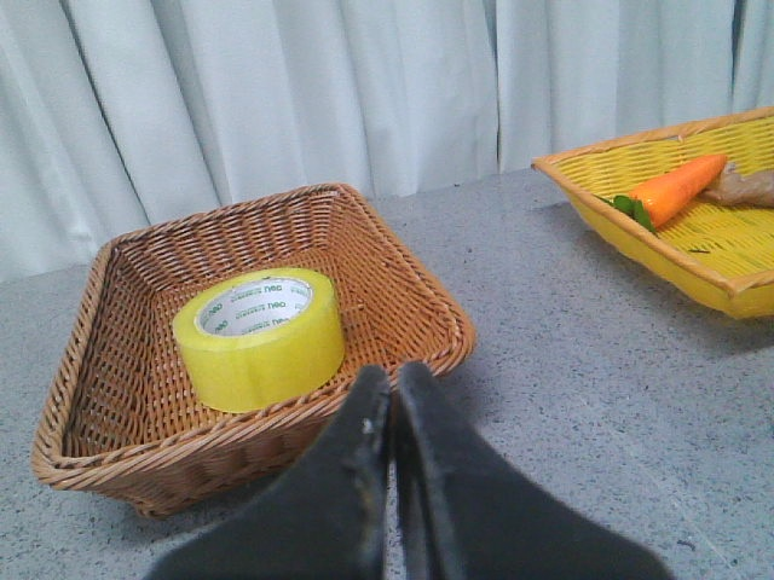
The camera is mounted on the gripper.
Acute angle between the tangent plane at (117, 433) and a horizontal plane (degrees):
64
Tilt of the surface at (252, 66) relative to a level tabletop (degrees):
87
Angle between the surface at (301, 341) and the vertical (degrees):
6
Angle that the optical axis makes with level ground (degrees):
29
